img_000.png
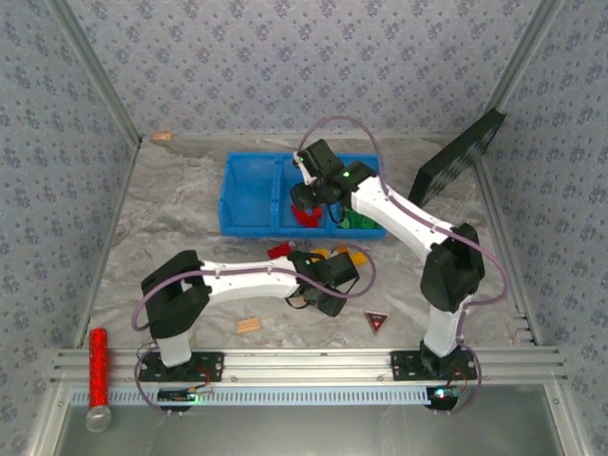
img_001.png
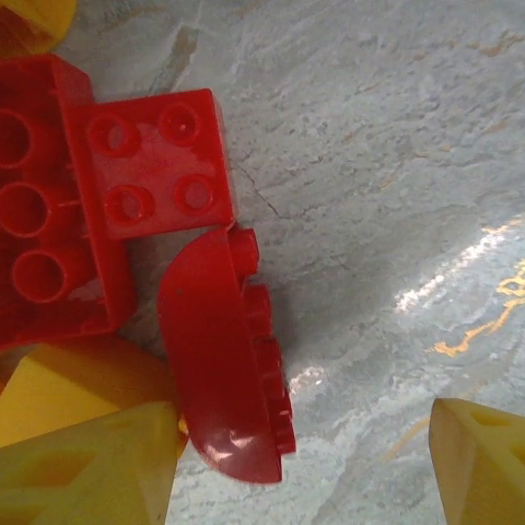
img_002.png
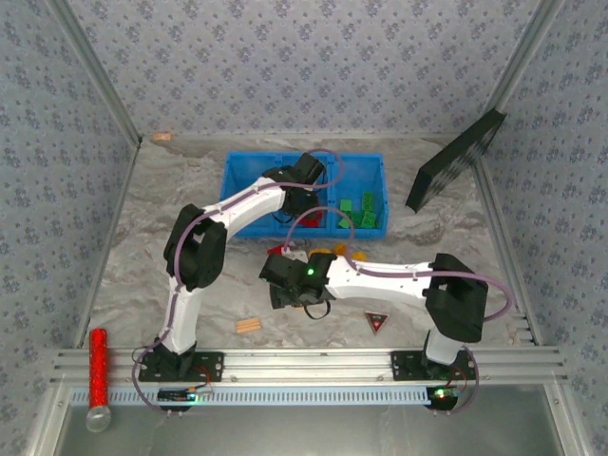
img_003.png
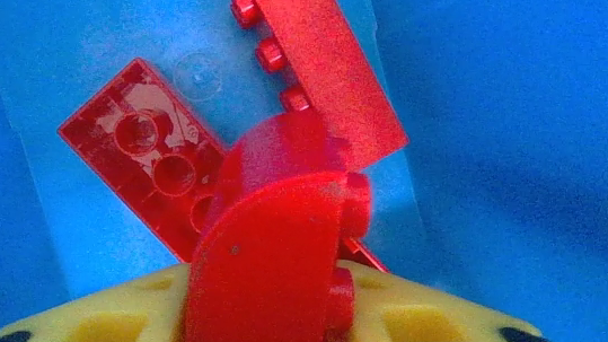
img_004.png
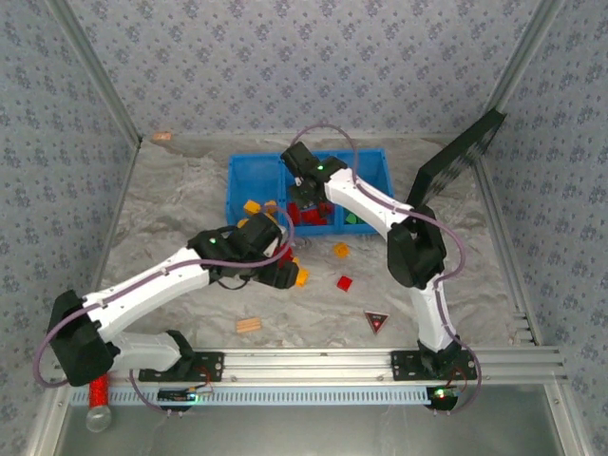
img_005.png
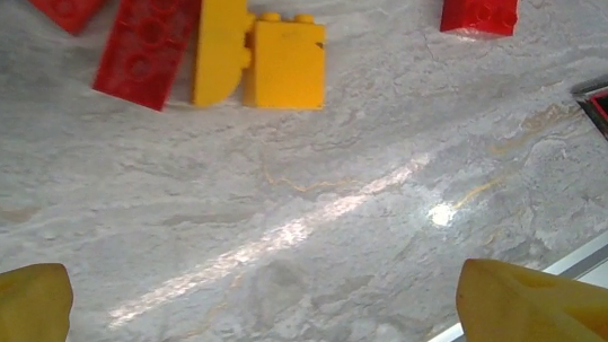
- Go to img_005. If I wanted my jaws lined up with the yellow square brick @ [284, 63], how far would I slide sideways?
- Right 0.010 metres.
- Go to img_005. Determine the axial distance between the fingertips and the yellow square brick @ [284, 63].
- About 0.119 metres.
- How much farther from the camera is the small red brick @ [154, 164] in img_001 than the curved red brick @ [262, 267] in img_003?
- 0.038 metres.
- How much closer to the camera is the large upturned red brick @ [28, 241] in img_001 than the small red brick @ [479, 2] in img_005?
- 0.123 metres.
